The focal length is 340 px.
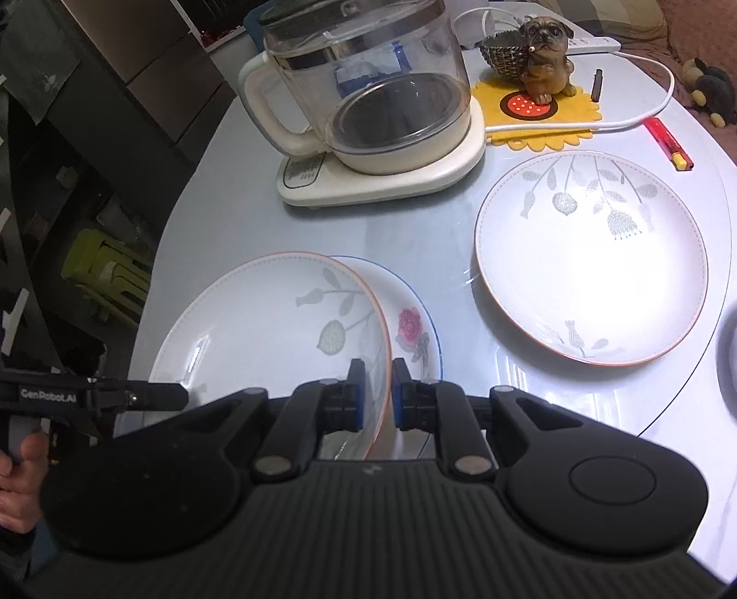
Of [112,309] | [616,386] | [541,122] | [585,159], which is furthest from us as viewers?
[112,309]

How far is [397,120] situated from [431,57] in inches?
2.40

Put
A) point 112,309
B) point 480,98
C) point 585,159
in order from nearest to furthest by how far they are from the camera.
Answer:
point 585,159 < point 480,98 < point 112,309

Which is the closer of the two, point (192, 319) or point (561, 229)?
point (192, 319)

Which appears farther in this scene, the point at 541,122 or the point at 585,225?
the point at 541,122

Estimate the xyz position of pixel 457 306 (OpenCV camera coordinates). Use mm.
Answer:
(64, 18, 252)

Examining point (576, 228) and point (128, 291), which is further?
point (128, 291)

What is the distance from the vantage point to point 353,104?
246 millimetres

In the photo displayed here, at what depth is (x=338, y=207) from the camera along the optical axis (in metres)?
0.35

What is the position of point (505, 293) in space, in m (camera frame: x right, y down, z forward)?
(0.093, 0.008, 0.226)

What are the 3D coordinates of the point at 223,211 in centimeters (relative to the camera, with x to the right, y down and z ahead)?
(-21.8, -10.4, 45.7)

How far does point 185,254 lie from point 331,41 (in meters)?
0.37

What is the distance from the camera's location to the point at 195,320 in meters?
0.20

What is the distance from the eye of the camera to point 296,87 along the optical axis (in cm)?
24.9

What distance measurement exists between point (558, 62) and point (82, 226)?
101.01 inches

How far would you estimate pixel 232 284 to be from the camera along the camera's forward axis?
205 mm

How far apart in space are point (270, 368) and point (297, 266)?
6.4 cm

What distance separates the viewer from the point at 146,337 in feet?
1.36

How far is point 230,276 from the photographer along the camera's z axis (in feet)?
0.67

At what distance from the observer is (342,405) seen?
0.10 m

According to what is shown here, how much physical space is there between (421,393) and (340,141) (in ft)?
0.82

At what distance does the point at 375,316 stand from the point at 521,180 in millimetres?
181

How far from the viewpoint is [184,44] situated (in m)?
1.08
